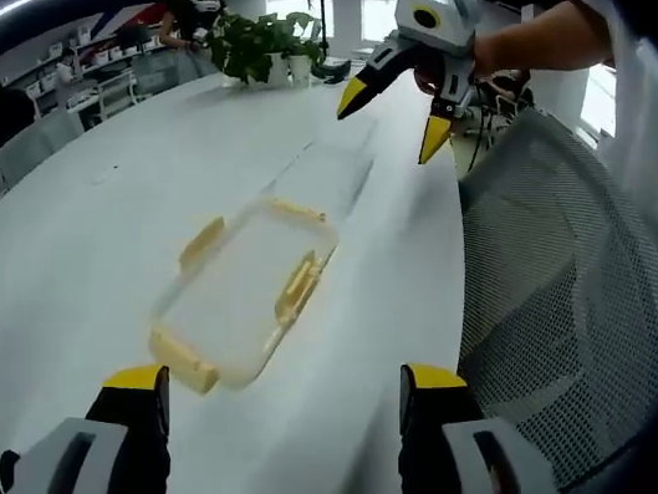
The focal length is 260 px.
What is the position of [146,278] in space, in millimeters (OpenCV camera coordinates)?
(-175, 31, 210)

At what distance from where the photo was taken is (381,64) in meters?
0.23

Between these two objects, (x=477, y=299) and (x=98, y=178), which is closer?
(x=477, y=299)

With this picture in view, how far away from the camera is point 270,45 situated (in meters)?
0.60

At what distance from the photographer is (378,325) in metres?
0.20

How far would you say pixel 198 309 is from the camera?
0.19 metres

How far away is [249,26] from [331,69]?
386 mm

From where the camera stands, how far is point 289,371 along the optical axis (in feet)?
0.55

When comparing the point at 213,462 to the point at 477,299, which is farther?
the point at 477,299

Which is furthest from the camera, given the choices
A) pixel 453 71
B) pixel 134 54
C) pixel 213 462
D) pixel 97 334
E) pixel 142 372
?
pixel 134 54

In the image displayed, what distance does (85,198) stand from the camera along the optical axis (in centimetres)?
30.2

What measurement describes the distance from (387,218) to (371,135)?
0.25 m

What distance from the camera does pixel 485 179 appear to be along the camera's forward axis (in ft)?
1.09

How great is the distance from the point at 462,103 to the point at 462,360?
23.4cm

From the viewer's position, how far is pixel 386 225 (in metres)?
0.28

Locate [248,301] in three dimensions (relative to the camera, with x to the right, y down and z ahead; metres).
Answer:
(-0.065, 0.045, 0.205)

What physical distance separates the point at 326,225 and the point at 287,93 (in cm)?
60.1

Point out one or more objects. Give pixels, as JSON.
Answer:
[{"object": "clear container", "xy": [243, 294]}, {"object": "mesh chair", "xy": [552, 317]}, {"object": "white bench", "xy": [67, 243]}]
